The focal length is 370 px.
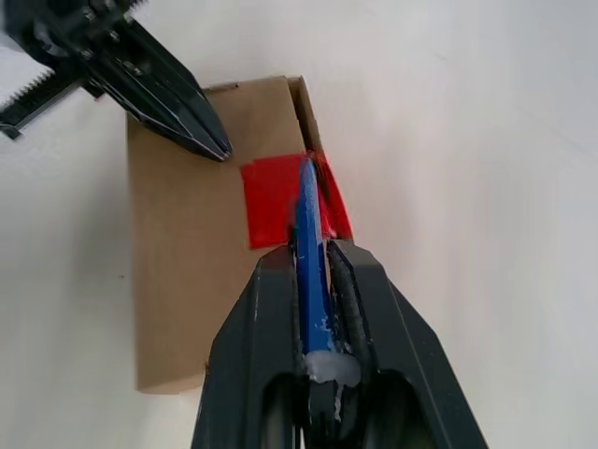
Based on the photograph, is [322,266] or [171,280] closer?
[322,266]

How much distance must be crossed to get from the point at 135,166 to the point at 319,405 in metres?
0.160

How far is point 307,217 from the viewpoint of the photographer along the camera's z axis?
0.090 metres

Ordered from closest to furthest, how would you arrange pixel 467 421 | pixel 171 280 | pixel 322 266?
pixel 467 421
pixel 322 266
pixel 171 280

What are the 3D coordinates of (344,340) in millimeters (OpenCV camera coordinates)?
(9, 21, 65)

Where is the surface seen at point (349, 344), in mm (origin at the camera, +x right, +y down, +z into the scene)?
(10, 21, 64)

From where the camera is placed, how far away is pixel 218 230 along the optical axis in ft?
0.551

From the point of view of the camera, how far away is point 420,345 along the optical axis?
6.1 centimetres

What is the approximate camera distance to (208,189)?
176 millimetres

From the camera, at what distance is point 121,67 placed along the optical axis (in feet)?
0.516

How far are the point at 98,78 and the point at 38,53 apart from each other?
0.100ft

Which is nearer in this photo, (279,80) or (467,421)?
(467,421)

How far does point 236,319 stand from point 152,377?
0.347 feet

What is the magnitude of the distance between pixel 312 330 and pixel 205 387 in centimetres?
2.0

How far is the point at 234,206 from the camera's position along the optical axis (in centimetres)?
17.2

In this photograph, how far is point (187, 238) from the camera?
0.551 ft

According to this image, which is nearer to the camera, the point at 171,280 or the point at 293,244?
the point at 293,244

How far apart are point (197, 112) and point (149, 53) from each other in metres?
0.032

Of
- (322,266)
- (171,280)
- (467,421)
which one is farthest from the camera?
(171,280)

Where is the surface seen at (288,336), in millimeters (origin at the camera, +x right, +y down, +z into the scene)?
(-1, 18, 60)

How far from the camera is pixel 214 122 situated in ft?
0.560

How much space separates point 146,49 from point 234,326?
0.478ft

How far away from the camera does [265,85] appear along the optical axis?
19.9cm
